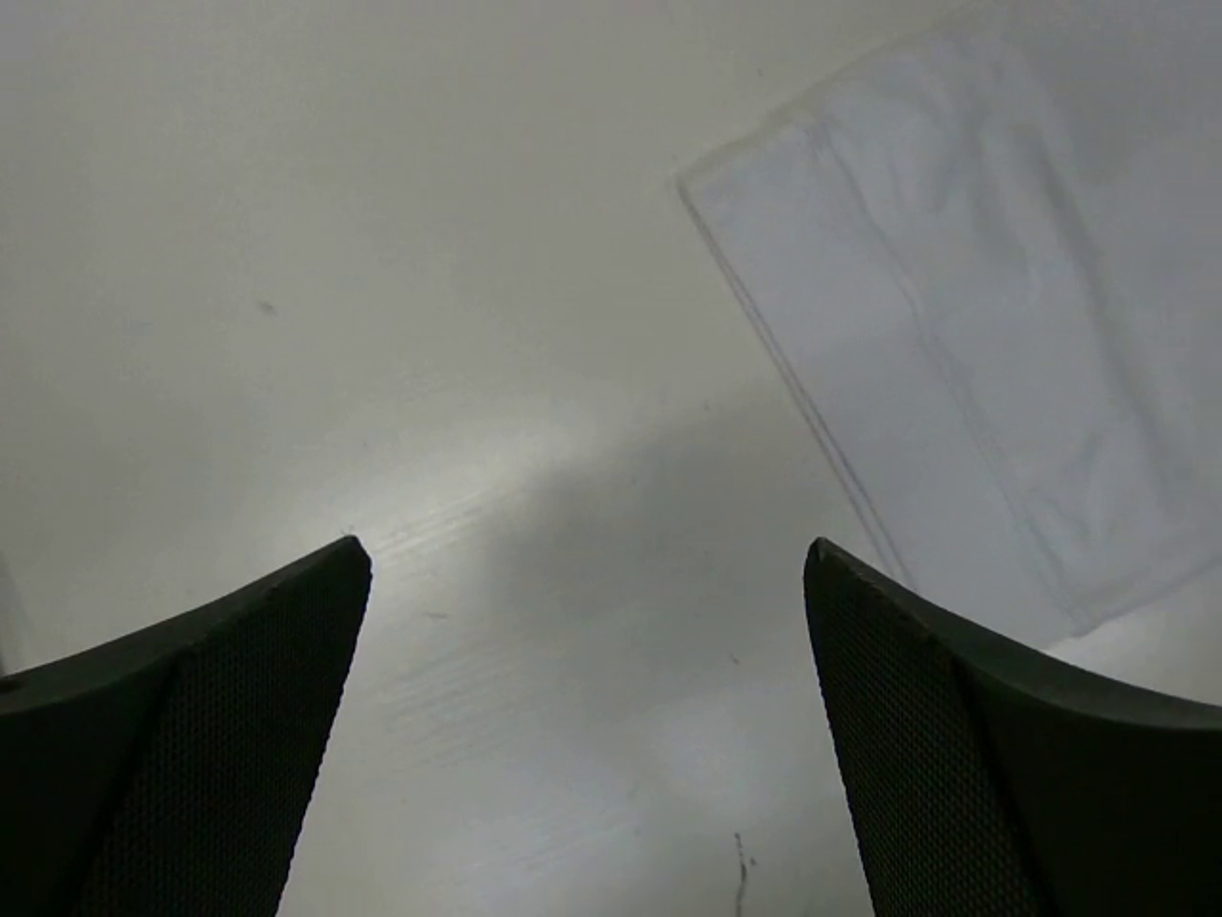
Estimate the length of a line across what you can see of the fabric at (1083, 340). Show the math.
True span ≈ 31.5 cm
Endpoints: (919, 40), (1207, 565)
Apparent span = √((1207 - 919)² + (565 - 40)²) = 599 px
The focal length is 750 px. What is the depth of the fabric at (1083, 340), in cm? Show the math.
Distance from the camera = focal length × true span / apparent span = 750 × 31.5 / 599 = 39.4 cm
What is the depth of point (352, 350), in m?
0.36
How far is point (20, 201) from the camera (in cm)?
35.7
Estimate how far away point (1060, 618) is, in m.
0.38
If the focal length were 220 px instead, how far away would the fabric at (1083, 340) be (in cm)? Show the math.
Distance from the camera = focal length × true span / apparent span = 220 × 31.5 / 599 = 11.6 cm
